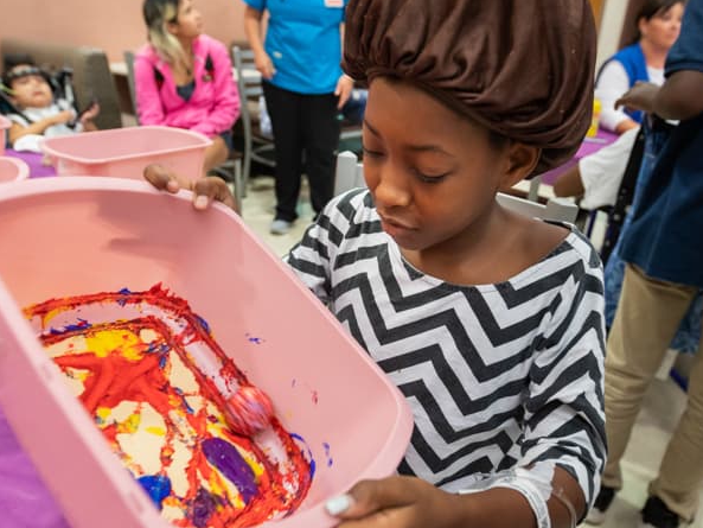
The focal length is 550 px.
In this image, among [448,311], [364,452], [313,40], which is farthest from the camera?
[313,40]

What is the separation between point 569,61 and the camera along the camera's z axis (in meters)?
0.50

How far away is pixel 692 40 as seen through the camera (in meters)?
1.05

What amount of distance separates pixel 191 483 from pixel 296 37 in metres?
2.48

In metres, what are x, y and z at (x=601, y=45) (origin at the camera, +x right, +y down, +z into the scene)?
(2.13, -1.86, 4.83)

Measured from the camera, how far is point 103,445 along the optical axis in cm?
37

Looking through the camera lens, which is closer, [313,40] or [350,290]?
[350,290]

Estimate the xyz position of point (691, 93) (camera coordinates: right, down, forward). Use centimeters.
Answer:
(64, -32, 106)

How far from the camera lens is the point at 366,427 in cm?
55

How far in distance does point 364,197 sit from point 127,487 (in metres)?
0.52

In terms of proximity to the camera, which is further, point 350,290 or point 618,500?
point 618,500

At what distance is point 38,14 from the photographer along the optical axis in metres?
3.54

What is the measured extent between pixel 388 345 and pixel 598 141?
1880mm

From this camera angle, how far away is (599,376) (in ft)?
1.97

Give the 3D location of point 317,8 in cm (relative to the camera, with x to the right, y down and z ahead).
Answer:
(-17, -123, 270)

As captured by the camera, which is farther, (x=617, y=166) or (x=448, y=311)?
(x=617, y=166)

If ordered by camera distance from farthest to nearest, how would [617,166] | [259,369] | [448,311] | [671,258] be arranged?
[617,166] → [671,258] → [259,369] → [448,311]

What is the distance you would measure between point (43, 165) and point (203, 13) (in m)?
3.18

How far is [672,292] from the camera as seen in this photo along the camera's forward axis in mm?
1294

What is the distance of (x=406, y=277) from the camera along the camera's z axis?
2.26 feet

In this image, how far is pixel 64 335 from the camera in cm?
82

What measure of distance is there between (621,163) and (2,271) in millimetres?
1478

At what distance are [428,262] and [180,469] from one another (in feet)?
1.29
